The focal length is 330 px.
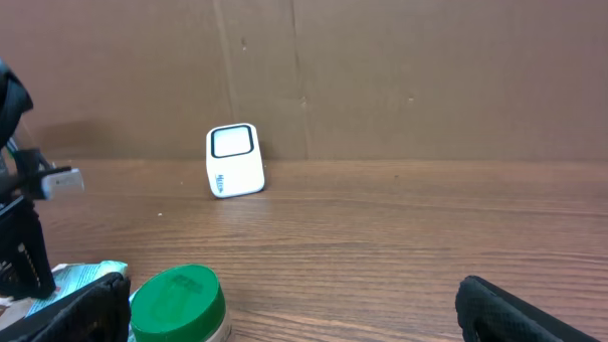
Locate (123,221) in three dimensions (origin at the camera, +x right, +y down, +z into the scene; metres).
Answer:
(-0.283, 0.079, 0.505)

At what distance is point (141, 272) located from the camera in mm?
393

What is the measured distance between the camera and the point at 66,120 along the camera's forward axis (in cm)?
80.3

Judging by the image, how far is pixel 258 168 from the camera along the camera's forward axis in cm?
53.5

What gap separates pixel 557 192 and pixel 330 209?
0.321 metres

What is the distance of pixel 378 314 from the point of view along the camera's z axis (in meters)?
0.304

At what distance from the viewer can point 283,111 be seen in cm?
63.0

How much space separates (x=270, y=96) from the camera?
623 mm

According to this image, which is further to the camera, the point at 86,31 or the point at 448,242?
the point at 86,31

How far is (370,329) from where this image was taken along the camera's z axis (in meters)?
0.291

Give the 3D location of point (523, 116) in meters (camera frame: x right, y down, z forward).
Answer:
(0.357, -0.089, 0.529)

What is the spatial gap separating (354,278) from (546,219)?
262 mm

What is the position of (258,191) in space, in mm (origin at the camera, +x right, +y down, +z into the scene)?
(-76, 35, 550)

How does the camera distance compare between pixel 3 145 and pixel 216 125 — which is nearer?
pixel 3 145

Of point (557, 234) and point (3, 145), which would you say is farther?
point (557, 234)

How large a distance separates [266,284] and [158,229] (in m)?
0.213

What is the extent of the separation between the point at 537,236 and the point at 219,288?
0.363 metres

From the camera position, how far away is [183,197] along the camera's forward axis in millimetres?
559

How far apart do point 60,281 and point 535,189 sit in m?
0.623

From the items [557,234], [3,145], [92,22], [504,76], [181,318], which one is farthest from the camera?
[92,22]

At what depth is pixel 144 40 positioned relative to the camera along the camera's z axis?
64.4cm

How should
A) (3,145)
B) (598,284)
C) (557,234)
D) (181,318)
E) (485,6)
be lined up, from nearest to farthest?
(181,318) → (3,145) → (598,284) → (557,234) → (485,6)

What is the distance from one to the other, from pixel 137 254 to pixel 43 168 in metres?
0.157
